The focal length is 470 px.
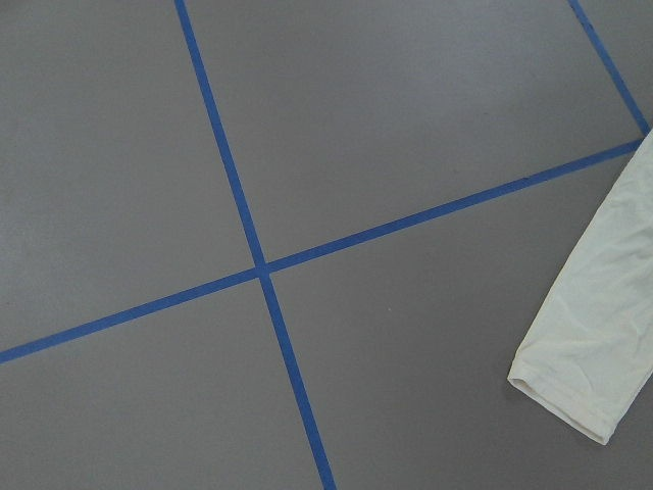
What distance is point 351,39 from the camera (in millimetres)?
499

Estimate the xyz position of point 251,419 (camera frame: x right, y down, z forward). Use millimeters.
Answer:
(-64, 146, 404)

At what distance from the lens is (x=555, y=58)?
1.607ft

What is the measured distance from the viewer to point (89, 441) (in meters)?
0.401

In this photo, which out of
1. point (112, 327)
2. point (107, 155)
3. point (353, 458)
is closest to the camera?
point (353, 458)

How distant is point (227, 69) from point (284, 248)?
20.1 cm

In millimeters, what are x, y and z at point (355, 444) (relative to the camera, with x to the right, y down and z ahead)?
(24, 165, 398)

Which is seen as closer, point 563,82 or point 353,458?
point 353,458

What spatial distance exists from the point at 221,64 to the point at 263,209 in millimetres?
166

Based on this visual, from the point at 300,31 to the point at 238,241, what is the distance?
0.237 meters

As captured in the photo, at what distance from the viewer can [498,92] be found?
1.578ft

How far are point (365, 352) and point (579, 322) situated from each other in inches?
7.50

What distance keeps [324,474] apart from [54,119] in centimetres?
42.7

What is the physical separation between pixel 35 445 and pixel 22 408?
33mm

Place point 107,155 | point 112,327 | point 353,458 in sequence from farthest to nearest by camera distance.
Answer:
point 107,155, point 112,327, point 353,458

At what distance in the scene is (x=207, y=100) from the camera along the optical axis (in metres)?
0.482

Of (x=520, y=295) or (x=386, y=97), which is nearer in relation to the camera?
(x=520, y=295)

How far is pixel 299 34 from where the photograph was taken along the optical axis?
0.501m

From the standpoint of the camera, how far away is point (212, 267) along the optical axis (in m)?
0.438

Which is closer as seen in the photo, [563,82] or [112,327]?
[112,327]

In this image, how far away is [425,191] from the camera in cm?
45.5

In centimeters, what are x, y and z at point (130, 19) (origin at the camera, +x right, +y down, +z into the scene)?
(-21.1, -24.5, 50.8)

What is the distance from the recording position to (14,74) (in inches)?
19.40
